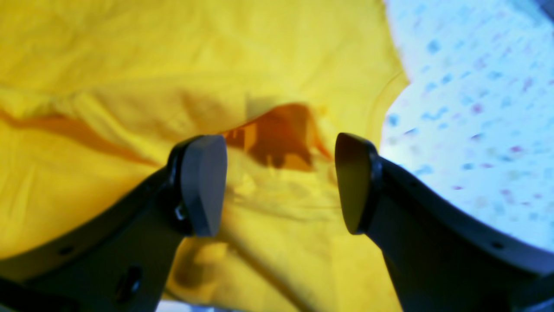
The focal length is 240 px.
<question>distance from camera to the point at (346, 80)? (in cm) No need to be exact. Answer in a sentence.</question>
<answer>From where the picture was taken, the point at (346, 80) is about 22 centimeters away.</answer>
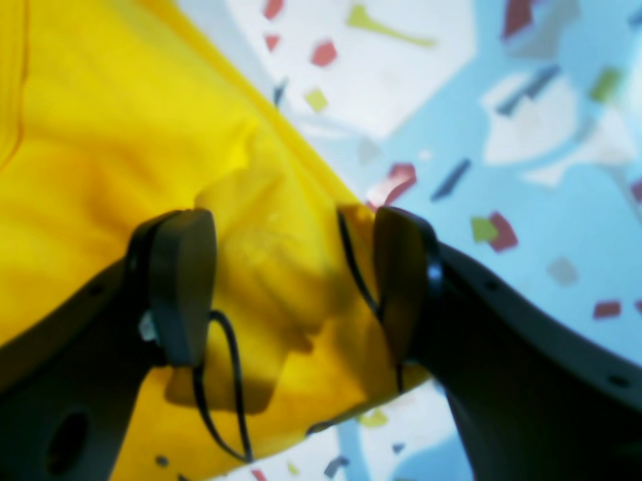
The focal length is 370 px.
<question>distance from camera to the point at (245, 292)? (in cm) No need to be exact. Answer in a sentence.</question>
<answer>From where the picture was taken, the point at (245, 292) is about 13 centimeters away.</answer>
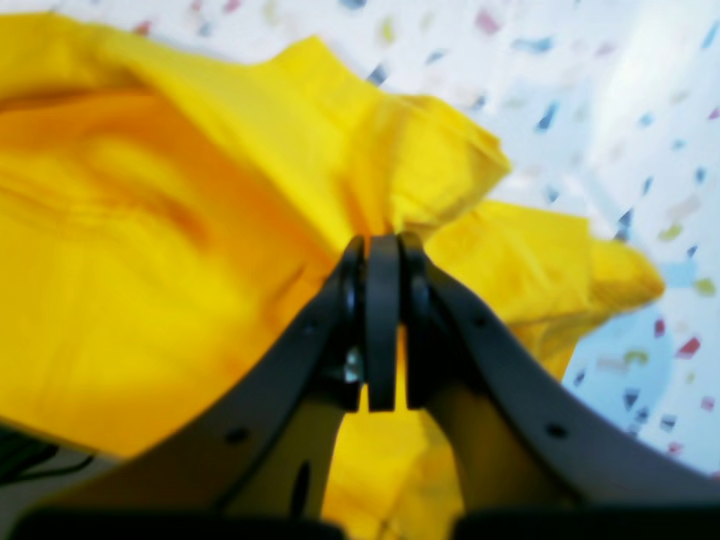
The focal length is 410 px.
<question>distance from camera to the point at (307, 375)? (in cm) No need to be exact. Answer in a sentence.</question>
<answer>From where the picture was taken, the point at (307, 375) is about 7 centimeters away.</answer>
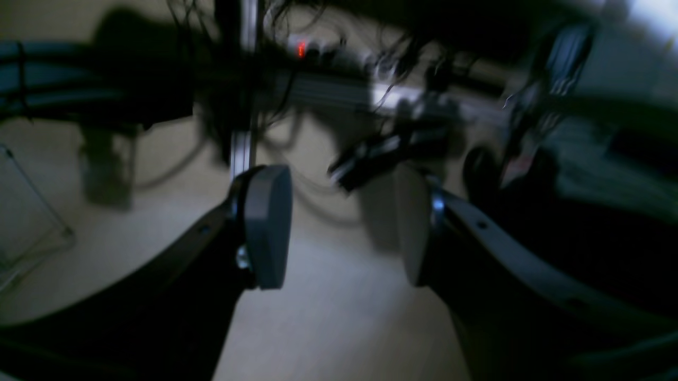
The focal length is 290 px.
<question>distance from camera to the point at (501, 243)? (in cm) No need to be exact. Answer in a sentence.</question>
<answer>From where the picture was taken, the point at (501, 243) is about 7 centimeters away.</answer>
